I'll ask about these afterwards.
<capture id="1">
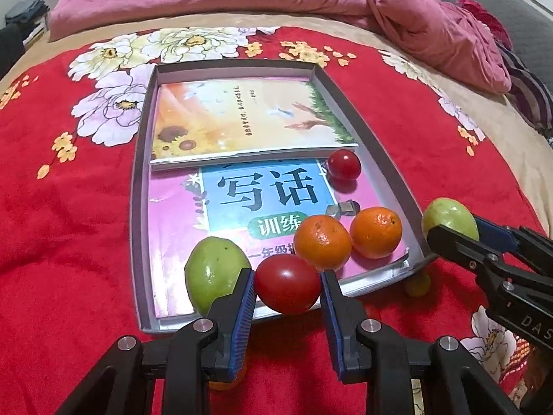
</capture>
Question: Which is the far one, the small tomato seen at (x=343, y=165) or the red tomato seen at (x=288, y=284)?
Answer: the small tomato

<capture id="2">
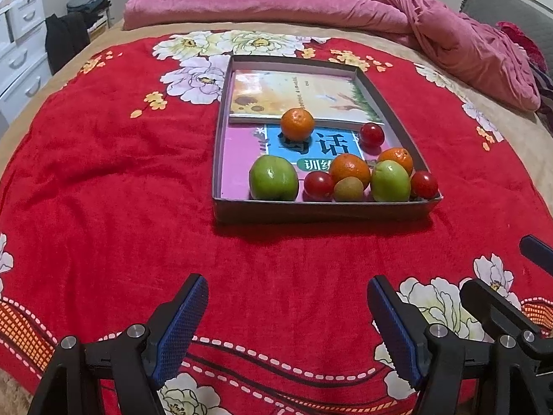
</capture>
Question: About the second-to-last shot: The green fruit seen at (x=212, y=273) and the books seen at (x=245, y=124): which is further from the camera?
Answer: the books

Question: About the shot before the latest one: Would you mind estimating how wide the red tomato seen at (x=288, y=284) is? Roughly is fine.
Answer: 3 cm

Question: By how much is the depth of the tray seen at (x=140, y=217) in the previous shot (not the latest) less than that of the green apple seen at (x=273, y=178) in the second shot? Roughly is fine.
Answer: 4 cm

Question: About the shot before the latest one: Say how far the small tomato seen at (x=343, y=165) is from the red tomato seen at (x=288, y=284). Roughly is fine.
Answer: 15 cm

